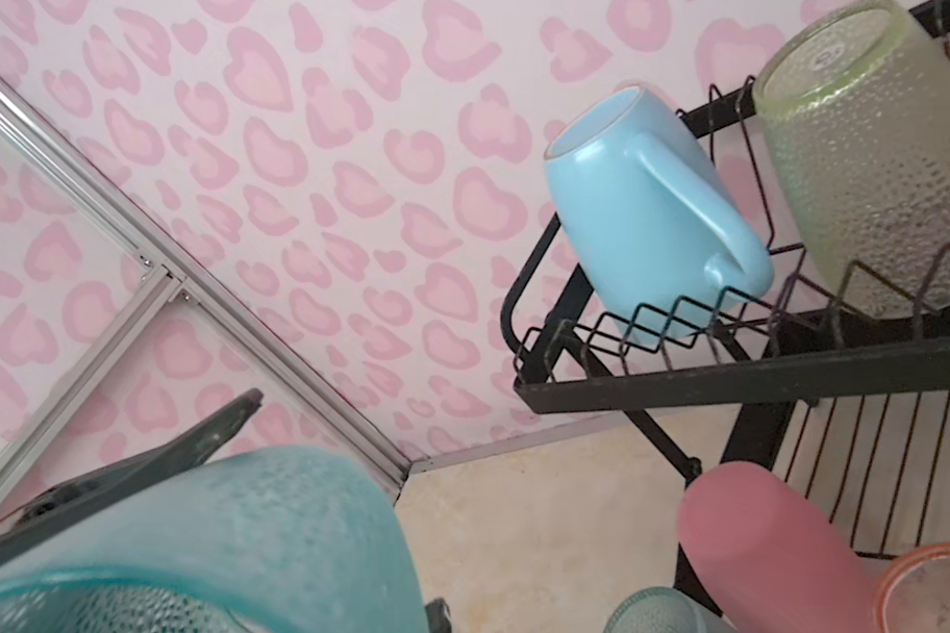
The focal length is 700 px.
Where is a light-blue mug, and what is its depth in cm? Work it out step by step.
Position in the image: (666, 245)
Endpoints: (579, 259), (717, 175)
Apparent span = √((717 - 579)² + (259 - 175)²) = 162 px
True span ≈ 7.5 cm
Distance = focal length × true span / apparent span = 700 × 7.5 / 162 = 32.4 cm
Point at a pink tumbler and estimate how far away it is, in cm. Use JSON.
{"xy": [777, 565], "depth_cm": 35.1}
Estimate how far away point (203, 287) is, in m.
0.86
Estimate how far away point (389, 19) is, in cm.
54.0
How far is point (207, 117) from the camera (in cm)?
68.9
